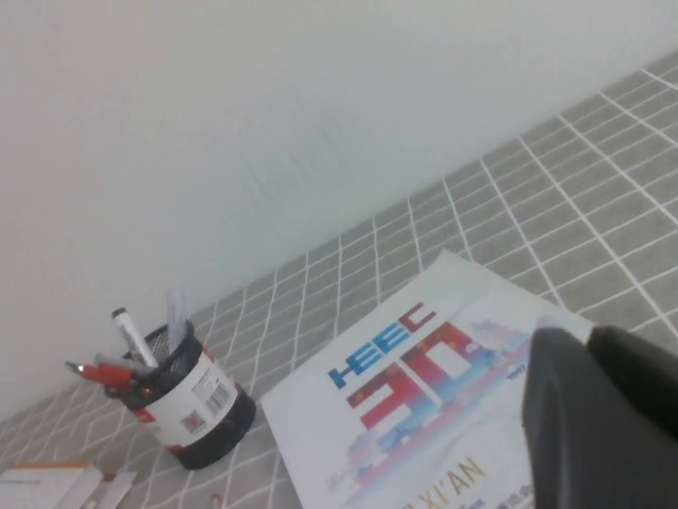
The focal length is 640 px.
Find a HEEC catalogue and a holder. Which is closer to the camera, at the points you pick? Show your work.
HEEC catalogue: at (424, 403), depth: about 42.2 cm
Holder: at (190, 408), depth: about 52.8 cm
Depths: 42.2 < 52.8
Closer: HEEC catalogue
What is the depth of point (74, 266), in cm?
85.5
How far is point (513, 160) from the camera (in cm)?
70.1
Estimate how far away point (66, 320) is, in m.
0.896
